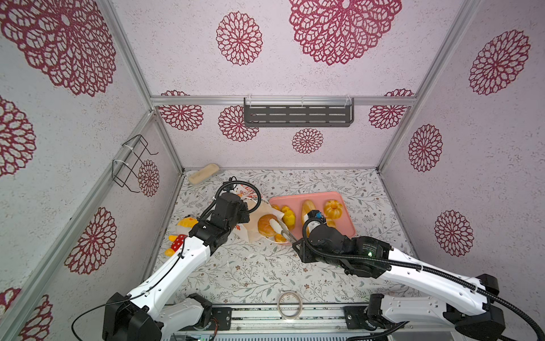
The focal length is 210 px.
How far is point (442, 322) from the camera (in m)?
0.487
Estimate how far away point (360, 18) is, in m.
0.736
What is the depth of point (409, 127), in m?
1.033
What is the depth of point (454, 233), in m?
0.793
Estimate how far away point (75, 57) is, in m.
0.606
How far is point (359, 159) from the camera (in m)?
1.252
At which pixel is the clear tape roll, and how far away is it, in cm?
(287, 318), 75.4 cm
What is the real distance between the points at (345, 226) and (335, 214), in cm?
7.4
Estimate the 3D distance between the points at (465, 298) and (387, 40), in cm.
85.1
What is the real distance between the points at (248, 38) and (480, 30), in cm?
76.9
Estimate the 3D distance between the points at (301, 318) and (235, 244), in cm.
39.2
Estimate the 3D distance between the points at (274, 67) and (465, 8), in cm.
66.0
